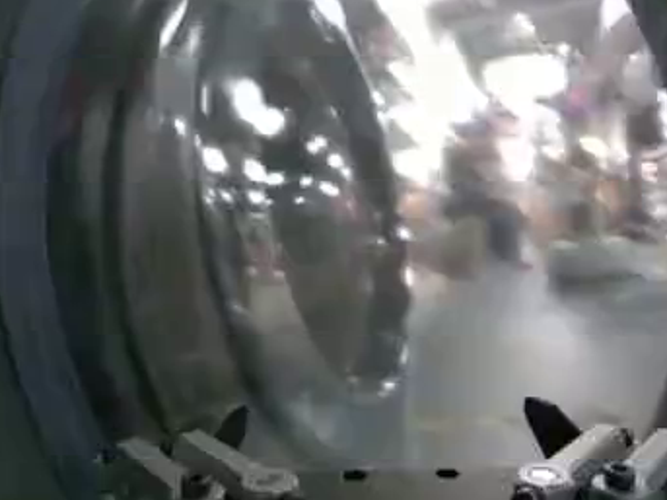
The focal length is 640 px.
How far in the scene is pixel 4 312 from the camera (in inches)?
7.12

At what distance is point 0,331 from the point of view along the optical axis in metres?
0.181

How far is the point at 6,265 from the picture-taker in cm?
18.1

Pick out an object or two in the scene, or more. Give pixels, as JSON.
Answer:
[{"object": "glass dome", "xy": [382, 174]}]

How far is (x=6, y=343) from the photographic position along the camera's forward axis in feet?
0.594
